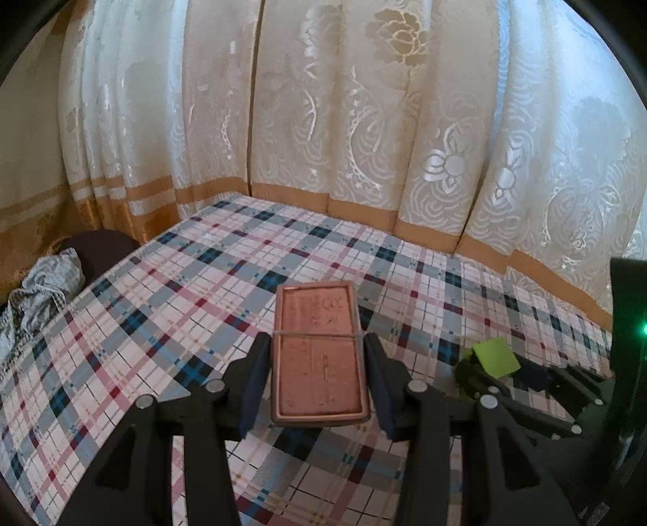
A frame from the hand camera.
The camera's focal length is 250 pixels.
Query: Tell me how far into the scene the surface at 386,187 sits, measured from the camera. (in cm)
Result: 28.7
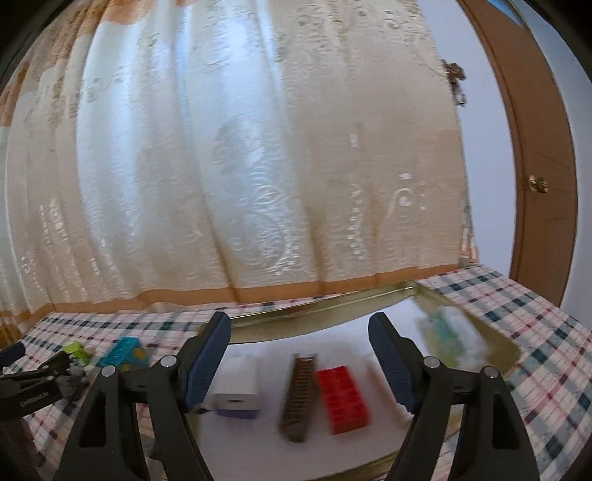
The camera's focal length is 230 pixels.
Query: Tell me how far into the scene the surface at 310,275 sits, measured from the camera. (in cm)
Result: 37.1
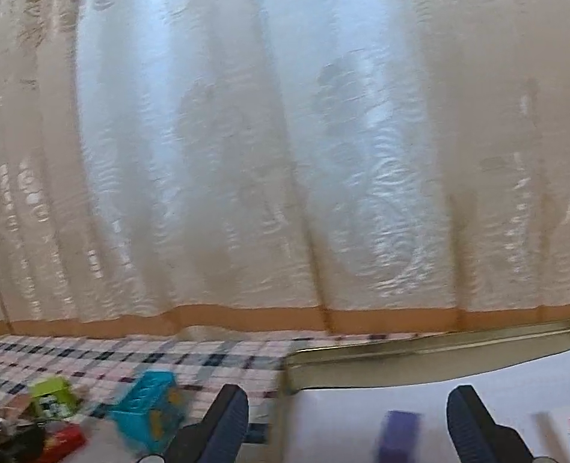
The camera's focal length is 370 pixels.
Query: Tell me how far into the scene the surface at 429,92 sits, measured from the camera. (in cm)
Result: 32.2
